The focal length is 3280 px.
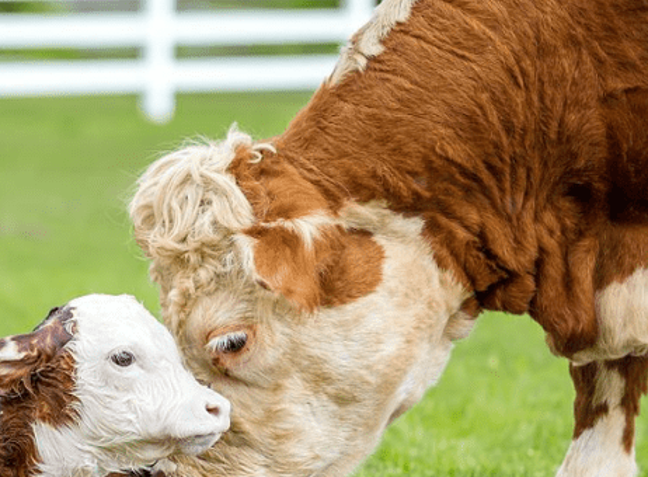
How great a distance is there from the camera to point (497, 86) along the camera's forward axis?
9.01m

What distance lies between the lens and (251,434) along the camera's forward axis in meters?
8.78

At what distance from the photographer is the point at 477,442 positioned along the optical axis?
50.0 ft

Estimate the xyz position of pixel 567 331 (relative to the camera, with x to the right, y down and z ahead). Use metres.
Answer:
(0.69, 0.26, 9.28)

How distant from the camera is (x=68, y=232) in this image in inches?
1134

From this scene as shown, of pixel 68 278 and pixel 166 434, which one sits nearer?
pixel 166 434

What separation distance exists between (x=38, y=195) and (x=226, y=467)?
24.3 meters

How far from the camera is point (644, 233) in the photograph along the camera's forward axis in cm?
930

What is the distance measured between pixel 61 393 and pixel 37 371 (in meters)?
0.08

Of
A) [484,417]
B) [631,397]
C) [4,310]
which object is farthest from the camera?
[4,310]

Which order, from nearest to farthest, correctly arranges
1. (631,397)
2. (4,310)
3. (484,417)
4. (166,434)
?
(166,434)
(631,397)
(484,417)
(4,310)

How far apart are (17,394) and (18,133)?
3360cm

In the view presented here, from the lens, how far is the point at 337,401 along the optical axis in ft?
29.2

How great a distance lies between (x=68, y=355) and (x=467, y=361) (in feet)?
38.1

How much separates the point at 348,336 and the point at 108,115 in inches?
1390

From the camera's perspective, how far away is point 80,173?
36.2 meters

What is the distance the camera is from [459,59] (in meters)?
9.05

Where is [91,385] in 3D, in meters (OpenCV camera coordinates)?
(-0.59, 0.38, 8.40)

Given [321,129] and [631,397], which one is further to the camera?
[631,397]

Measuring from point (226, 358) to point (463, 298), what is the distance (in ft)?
2.78

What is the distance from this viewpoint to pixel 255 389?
28.8 ft

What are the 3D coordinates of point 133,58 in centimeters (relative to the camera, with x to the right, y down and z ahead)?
(-387, -367, 6672)

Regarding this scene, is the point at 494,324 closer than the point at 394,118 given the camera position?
No
